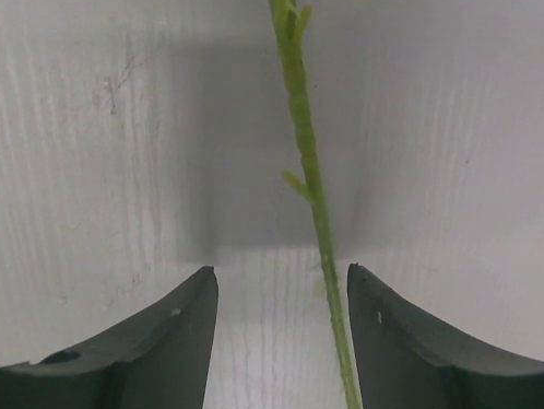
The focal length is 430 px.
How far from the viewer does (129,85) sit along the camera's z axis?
13.8cm

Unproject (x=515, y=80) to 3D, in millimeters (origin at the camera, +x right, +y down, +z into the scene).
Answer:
(81, -41, 141)

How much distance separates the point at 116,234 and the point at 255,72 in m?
0.077

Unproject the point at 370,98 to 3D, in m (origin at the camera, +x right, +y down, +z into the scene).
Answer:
(0.033, -0.035, 0.142)

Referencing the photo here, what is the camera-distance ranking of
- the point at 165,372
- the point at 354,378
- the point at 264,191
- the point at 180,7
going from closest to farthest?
the point at 165,372
the point at 180,7
the point at 264,191
the point at 354,378

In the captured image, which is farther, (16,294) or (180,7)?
(16,294)

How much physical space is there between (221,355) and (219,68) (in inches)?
4.66

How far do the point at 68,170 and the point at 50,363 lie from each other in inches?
3.65

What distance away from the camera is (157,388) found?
0.076 m

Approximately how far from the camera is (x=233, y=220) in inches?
6.21

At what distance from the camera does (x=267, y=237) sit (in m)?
0.161

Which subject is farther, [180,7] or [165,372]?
[180,7]

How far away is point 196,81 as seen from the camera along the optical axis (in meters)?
0.138

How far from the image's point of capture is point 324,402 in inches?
7.75

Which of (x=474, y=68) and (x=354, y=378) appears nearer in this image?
(x=474, y=68)

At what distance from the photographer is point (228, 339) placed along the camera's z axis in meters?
0.180

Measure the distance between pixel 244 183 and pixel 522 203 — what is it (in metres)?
0.106

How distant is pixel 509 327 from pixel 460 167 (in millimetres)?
84

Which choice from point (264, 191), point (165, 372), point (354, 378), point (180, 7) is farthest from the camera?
point (354, 378)

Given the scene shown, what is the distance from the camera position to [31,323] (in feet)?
0.568

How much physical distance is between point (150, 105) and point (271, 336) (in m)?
0.104

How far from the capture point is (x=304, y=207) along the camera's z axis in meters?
0.155

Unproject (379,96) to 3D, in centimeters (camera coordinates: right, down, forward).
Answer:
(3.6, -3.6, 14.2)
